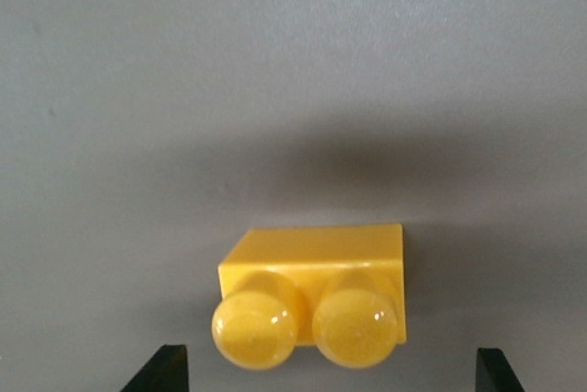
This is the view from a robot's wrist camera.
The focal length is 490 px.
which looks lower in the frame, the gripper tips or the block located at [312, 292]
The gripper tips are lower in the frame.

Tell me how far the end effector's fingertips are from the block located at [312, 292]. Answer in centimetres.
My estimate: 2.5 cm.

